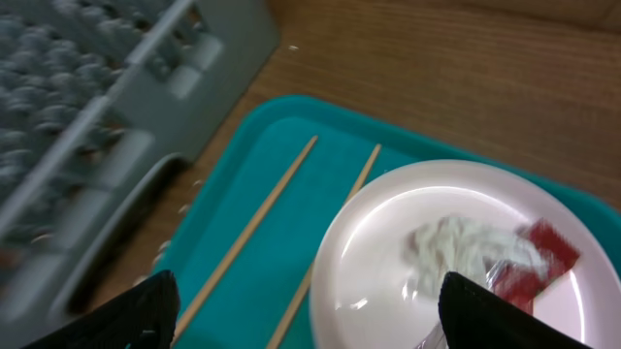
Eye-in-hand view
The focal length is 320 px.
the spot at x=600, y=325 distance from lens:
7 inches
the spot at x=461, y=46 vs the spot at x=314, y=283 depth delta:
3 inches
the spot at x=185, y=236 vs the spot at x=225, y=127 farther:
the spot at x=225, y=127
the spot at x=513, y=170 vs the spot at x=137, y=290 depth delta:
6 inches
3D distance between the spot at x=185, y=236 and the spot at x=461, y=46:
12 inches
